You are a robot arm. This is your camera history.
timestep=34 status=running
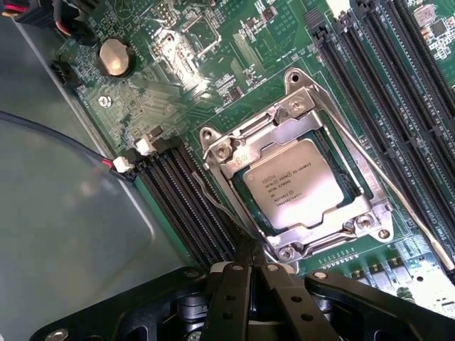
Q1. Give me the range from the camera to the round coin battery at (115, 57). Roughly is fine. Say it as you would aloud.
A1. Sixteen centimetres

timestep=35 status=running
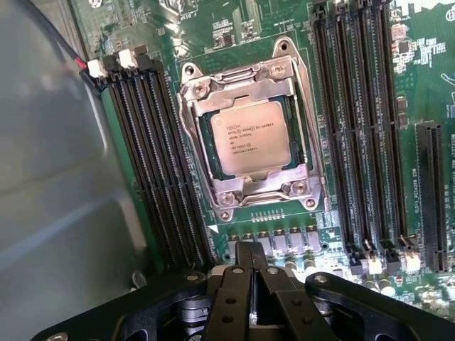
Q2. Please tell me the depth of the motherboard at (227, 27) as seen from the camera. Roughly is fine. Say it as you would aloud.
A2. Sixteen centimetres

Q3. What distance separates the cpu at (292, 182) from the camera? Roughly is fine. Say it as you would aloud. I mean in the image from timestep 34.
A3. Fifteen centimetres

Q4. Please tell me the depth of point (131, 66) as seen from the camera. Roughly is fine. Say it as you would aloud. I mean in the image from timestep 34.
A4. Sixteen centimetres

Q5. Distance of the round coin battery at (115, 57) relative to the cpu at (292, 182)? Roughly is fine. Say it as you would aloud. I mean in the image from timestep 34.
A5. Twelve centimetres

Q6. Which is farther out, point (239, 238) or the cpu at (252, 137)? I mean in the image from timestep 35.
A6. Point (239, 238)

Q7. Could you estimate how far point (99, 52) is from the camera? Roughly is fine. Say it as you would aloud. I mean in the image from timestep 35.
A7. Eighteen centimetres

